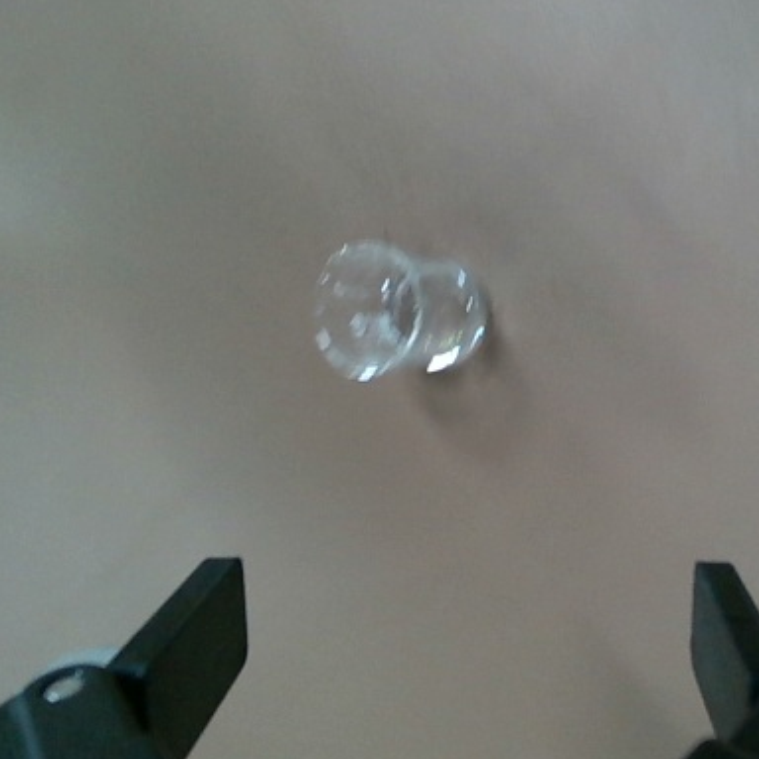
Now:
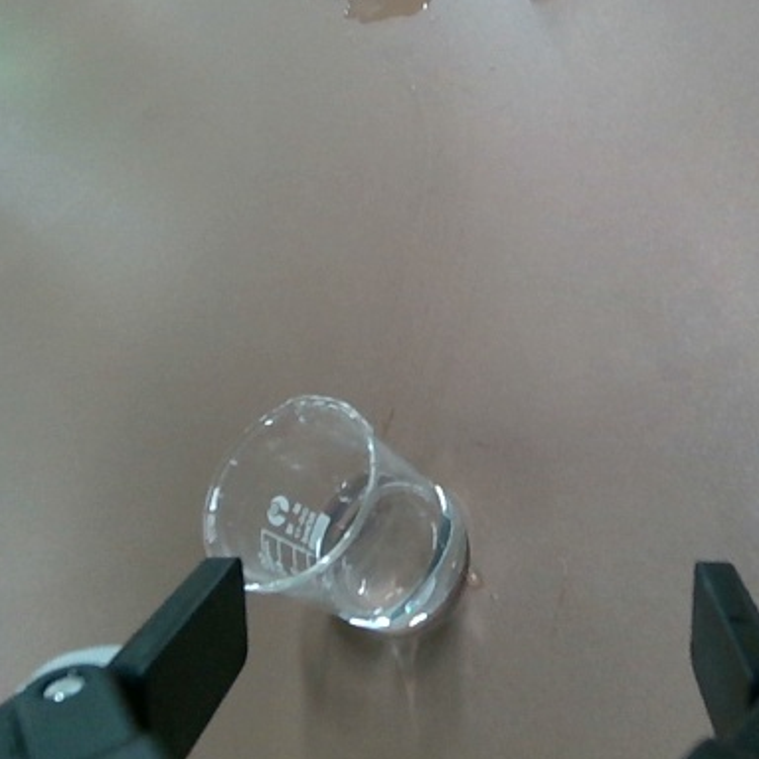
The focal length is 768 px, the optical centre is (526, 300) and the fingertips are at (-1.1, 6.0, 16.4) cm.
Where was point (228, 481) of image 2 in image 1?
[325, 324]
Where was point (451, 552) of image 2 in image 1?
[475, 297]
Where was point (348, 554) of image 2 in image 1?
[420, 331]
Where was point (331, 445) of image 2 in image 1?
[370, 272]
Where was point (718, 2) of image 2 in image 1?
out of view
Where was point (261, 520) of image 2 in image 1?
[352, 337]
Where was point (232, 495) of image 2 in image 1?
[332, 330]
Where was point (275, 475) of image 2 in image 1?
[347, 305]
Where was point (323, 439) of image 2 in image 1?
[364, 271]
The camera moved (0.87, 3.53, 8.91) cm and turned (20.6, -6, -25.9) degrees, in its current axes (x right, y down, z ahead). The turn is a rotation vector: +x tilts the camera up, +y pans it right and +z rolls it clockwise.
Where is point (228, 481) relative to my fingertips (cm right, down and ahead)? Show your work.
In image 1: (325, 324)
Lens distortion: small
Without the rotation = (325, 324) rotated by (-20.6, 6, 25.9) degrees = (345, 523)
Parallax in x = 345 - 228 = 117 px
Pixels from centre = 345 - 526 = -181 px
Depth = (focal length * move right - pixels from centre * move ahead) / parallax = (768 * 0.87 - (-181) * 8.91) / 117 = (668.16 - (-1612.71)) / 117 = 2280.87 / 117 = 19.5 cm
Right of the camera = (x - centre x) * depth / focal length = (228 - 526) * 19.5 / 768 = -7.6 cm
Down from the camera = (y - centre y) * depth / focal length = (481 - 300) * 19.5 / 768 = 4.6 cm
Offset = (right, down, depth) - fingertips = (-7.6, 4.6, 19.5) - (-1.1, 6.0, 16.4) = (-6.5, -1.4, 3.1) cm
Between the fingers? no
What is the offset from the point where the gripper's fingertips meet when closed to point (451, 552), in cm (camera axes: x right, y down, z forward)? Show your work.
In image 1: (475, 297)
Lens distortion: small
Without the rotation = (475, 297) rotated by (-20.6, 6, 25.9) degrees = (495, 570)
Parallax in x = 495 - 451 = 44 px
Pixels from centre = 495 - 526 = -31 px
Depth = (focal length * move right - pixels from centre * move ahead) / parallax = (768 * 0.87 - (-31) * 8.91) / 44 = (668.16 - (-276.21)) / 44 = 944.37 / 44 = 21.5 cm
Right of the camera = (x - centre x) * depth / focal length = (451 - 526) * 21.5 / 768 = -2.1 cm
Down from the camera = (y - centre y) * depth / focal length = (552 - 300) * 21.5 / 768 = 7.1 cm
Offset = (right, down, depth) - fingertips = (-2.1, 7.1, 21.5) - (-1.1, 6.0, 16.4) = (-1.0, 1.1, 5.1) cm
Between the fingers? no
